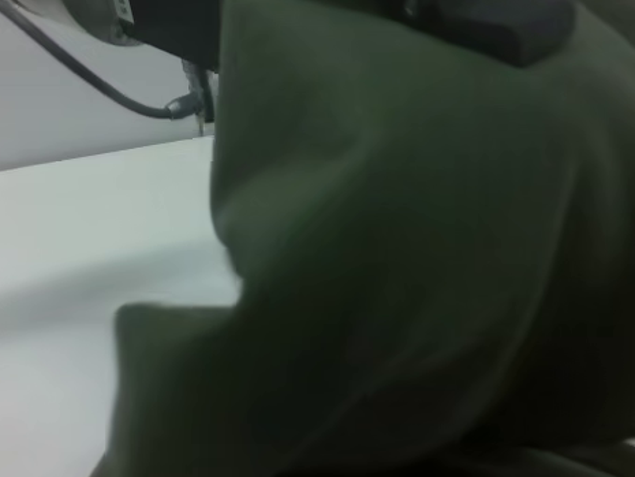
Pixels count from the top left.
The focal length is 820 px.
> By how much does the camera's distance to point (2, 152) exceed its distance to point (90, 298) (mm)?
roughly 235 millimeters
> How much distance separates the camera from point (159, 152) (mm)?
roughly 766 millimeters
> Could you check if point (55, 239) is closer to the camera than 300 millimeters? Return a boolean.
false
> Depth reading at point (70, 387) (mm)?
roughly 418 millimeters
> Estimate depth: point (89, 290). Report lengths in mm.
roughly 517 millimeters
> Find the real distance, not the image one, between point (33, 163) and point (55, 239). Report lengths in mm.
roughly 193 millimeters
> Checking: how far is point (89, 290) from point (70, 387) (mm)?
roughly 109 millimeters
